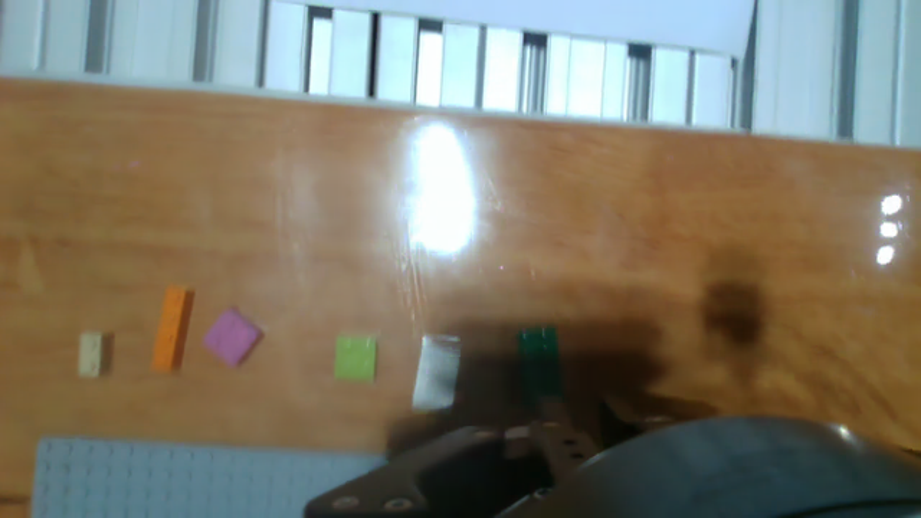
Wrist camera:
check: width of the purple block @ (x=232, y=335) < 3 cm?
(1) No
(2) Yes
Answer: 2
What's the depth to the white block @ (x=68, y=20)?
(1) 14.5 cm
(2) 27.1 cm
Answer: 2
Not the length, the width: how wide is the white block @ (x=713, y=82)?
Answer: 1.6 cm
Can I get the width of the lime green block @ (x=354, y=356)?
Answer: 1.5 cm
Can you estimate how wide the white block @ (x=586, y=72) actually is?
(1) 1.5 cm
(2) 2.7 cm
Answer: 1
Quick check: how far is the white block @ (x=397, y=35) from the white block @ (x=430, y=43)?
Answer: 1.4 cm
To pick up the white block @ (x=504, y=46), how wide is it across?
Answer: 1.5 cm
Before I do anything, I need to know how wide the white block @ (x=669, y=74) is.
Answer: 1.5 cm
